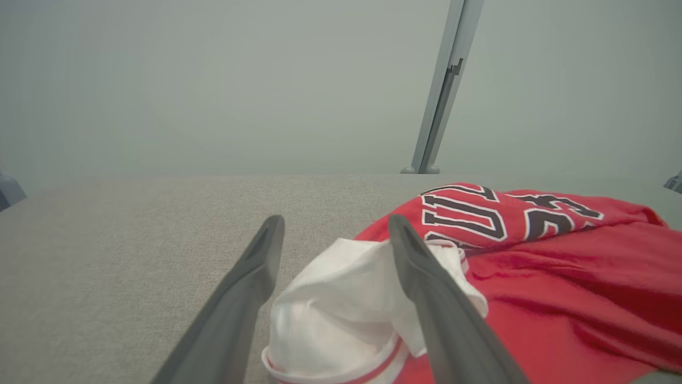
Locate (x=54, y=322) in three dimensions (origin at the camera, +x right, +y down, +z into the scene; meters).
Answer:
(-0.187, 0.085, 0.155)

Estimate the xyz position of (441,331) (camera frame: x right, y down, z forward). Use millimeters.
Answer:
(24, 34, 61)

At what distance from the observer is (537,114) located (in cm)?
67.6

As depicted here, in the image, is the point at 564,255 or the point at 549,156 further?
the point at 549,156

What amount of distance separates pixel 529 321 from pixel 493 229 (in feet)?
0.199

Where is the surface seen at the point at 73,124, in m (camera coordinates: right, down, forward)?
(-0.550, -0.139, 0.517)

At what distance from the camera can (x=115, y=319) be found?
0.527ft

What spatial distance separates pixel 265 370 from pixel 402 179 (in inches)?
11.60

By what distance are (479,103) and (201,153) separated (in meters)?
0.674

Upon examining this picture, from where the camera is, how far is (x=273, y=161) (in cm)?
63.5

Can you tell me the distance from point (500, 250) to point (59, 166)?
835 mm

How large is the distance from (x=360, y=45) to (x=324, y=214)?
414 millimetres

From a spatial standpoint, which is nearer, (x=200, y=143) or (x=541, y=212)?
(x=541, y=212)

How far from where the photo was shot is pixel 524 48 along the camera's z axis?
23.10 inches

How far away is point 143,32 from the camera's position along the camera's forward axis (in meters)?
0.464

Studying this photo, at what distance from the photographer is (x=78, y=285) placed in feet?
0.594

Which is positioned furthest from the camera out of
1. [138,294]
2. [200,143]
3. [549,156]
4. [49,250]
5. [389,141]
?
[549,156]

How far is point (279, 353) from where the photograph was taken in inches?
4.63

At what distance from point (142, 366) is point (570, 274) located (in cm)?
27.0

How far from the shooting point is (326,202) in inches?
11.78

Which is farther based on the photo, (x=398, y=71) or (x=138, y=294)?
(x=398, y=71)

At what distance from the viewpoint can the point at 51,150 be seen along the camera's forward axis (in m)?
0.534

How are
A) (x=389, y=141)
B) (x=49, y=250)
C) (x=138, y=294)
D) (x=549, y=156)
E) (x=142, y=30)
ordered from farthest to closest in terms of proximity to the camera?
(x=549, y=156), (x=389, y=141), (x=142, y=30), (x=49, y=250), (x=138, y=294)
